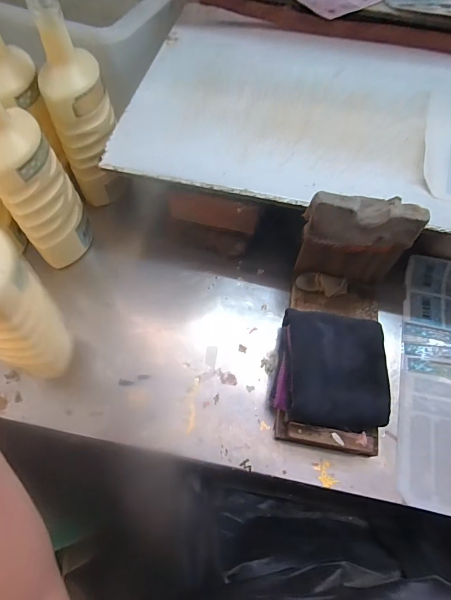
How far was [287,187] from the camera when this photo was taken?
441 mm

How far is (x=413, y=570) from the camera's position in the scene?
31.8 centimetres

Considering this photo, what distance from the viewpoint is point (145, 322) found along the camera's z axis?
493 mm

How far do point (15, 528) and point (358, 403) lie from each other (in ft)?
1.062

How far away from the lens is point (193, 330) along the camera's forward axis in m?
0.481

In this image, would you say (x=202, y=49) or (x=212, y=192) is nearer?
(x=212, y=192)

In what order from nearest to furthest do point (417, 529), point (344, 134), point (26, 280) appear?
point (26, 280) → point (417, 529) → point (344, 134)

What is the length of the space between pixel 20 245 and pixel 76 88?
8.73 inches

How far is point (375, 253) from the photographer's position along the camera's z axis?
0.446 metres

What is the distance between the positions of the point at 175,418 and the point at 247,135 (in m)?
0.375

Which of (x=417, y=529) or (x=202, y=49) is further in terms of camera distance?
(x=202, y=49)

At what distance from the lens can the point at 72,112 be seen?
45.2 centimetres

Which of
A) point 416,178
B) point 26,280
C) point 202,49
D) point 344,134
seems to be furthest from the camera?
point 202,49

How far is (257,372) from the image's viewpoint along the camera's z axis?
461 millimetres

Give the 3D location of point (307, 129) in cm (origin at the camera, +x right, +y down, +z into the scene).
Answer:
(10.9, -22.6, 50.0)

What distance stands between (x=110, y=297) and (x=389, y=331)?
384 mm

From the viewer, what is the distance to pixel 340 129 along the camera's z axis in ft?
1.630

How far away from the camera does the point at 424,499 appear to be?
391 millimetres

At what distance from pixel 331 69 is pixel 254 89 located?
0.120m

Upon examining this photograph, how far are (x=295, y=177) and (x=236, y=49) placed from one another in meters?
0.269

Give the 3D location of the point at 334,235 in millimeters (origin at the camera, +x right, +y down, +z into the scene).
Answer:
(124, -72, 421)

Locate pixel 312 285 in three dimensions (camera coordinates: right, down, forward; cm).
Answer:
(11.5, -1.7, 48.6)

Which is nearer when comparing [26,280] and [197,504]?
[26,280]
